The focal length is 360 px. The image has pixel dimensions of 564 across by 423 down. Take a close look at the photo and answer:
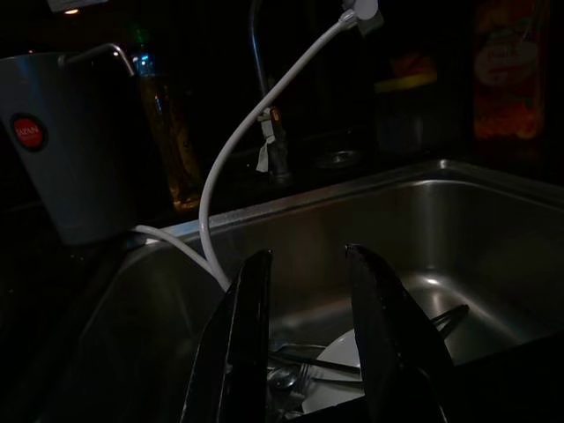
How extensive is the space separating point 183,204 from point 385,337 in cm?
47.4

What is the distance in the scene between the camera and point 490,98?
489mm

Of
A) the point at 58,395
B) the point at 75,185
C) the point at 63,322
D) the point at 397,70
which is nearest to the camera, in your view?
the point at 58,395

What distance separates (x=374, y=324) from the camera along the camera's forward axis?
7.7 centimetres

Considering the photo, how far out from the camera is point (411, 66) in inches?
20.25

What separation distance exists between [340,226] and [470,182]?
0.170 meters

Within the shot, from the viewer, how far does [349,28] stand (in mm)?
408

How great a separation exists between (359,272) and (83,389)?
29.3 cm

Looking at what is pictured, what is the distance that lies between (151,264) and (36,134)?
0.197 m

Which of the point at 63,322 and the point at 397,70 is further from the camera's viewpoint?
the point at 397,70

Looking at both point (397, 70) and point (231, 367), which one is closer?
point (231, 367)

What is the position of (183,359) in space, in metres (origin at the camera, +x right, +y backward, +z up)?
(-0.126, -0.455, -0.195)

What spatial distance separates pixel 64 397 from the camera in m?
0.263

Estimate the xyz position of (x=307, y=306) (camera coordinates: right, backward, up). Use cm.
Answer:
(3.3, -48.5, -13.5)

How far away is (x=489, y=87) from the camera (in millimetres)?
486

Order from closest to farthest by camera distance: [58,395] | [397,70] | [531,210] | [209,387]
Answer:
[209,387] < [58,395] < [531,210] < [397,70]

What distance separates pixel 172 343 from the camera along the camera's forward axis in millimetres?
455

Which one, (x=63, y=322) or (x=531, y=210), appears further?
(x=531, y=210)

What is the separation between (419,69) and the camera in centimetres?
51.4

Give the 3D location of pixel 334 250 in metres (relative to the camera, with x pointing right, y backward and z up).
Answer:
(0.070, -0.484, -0.059)

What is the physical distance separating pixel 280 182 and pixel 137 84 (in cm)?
23.4

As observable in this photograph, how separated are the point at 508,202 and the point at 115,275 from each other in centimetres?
45.3

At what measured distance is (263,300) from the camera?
3.23 inches
